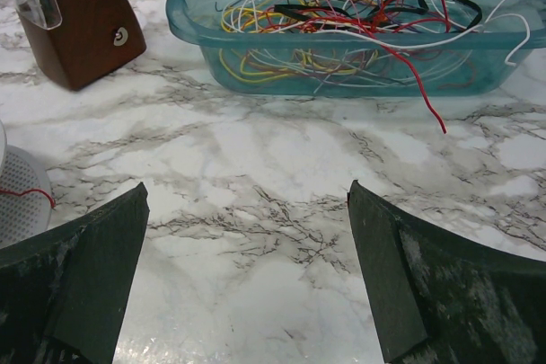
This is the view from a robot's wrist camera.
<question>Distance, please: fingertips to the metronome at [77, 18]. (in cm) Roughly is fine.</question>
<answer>My estimate: 30 centimeters.</answer>
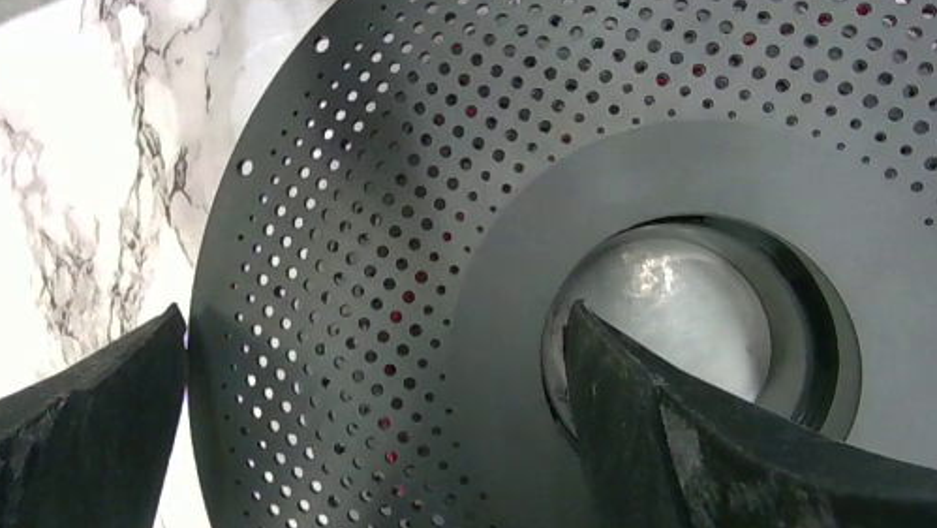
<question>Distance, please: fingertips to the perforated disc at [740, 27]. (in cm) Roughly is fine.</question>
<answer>My estimate: 9 centimeters.</answer>
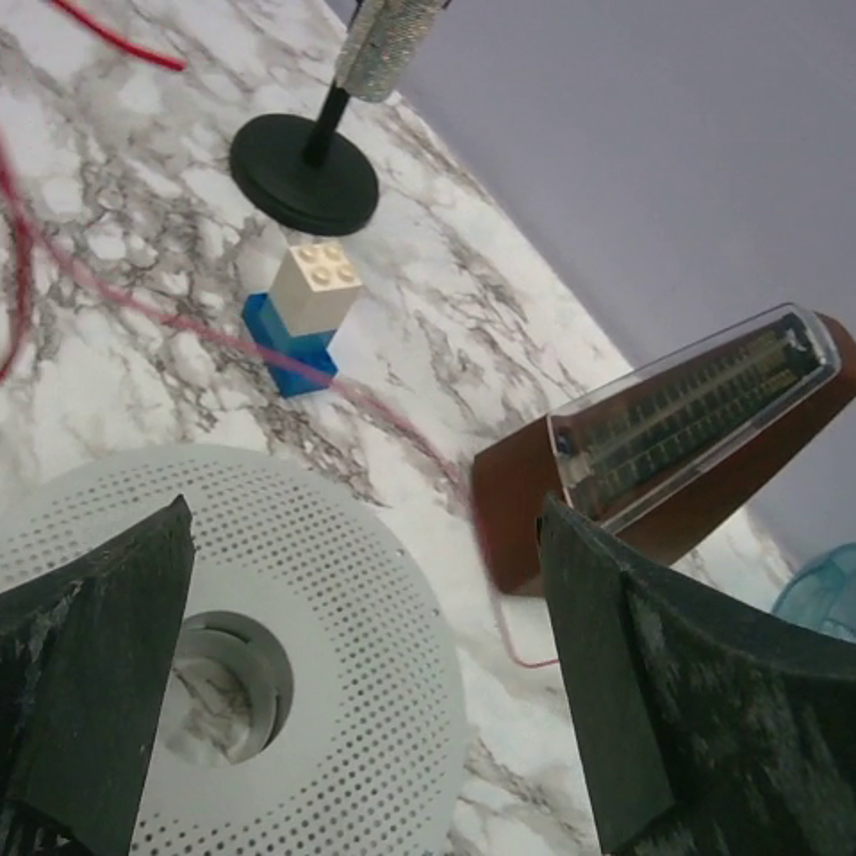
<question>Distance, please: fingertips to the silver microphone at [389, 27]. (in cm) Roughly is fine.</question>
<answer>My estimate: 33 centimeters.</answer>
